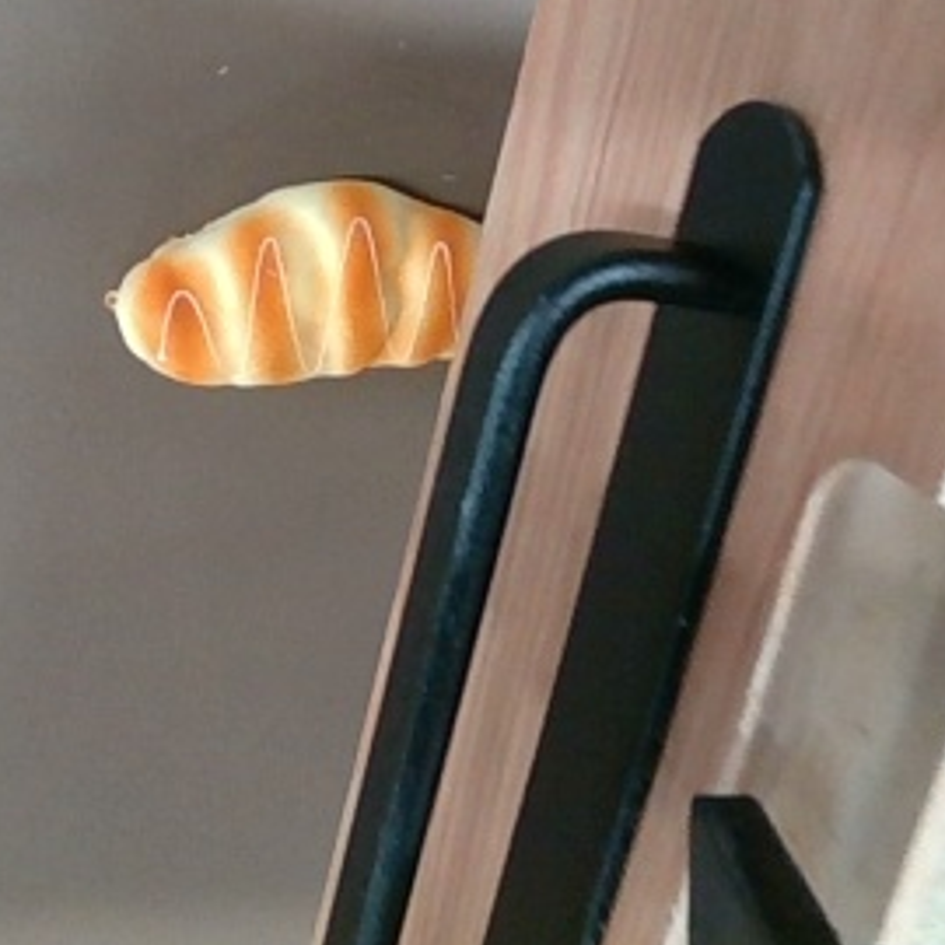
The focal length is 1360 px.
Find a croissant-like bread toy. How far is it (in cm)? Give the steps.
Location: (327, 278)
Endpoints: (283, 190), (309, 374)
Span in the image = sqrt((309 - 283)**2 + (374 - 190)**2) = 186 px
Physical span ~ 5.7 cm
Depth = focal length * physical span / span in the image = 1360 * 5.7 / 186 = 41.7 cm
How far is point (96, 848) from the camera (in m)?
0.48
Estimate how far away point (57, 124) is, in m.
0.41
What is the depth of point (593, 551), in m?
0.20
